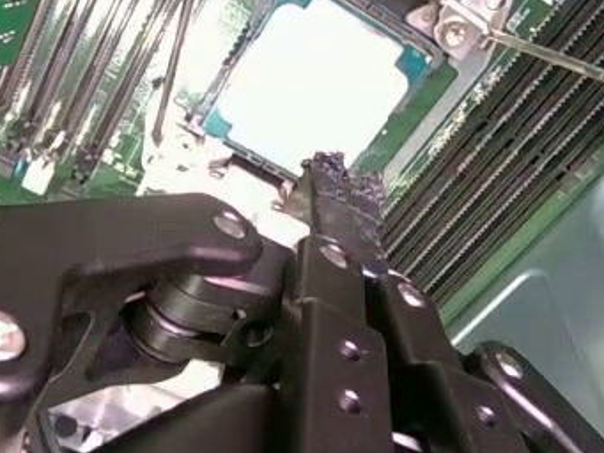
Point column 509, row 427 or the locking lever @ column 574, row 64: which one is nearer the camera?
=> Going with point column 509, row 427.
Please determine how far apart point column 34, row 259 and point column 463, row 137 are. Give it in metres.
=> Roughly 0.153 metres.
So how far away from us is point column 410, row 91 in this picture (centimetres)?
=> I'd estimate 20.2 centimetres.
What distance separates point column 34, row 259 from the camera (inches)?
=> Close to 3.2 inches.
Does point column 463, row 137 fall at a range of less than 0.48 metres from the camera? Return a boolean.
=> true
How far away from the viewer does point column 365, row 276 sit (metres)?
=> About 0.127 metres.
